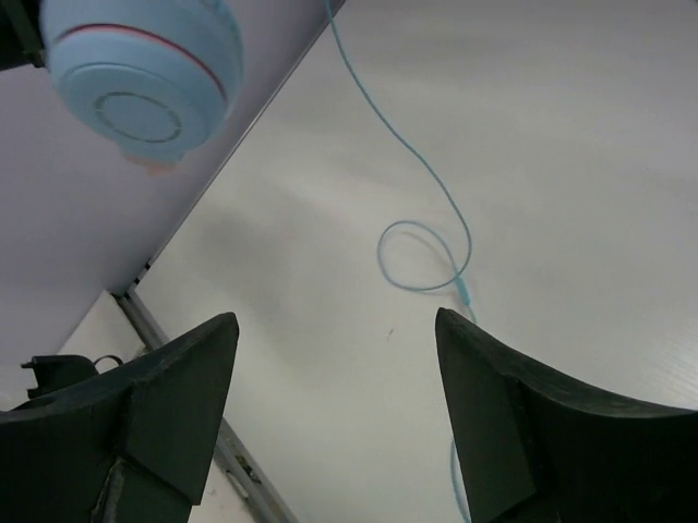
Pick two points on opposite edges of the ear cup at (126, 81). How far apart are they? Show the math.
Real span ≈ 7.7 cm
Opposite edges: (52, 81), (241, 81)
Span in the image = 241 - 52 = 189 px
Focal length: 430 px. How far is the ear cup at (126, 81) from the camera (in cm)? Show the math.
Distance from the camera = focal length × real span / span in the image = 430 × 7.7 / 189 = 17.5 cm
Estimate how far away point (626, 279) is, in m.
0.33
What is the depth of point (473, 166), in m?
0.44
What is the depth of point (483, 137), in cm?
45.0
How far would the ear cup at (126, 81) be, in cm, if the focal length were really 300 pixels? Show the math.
Distance from the camera = focal length × real span / span in the image = 300 × 7.7 / 189 = 12.2 cm
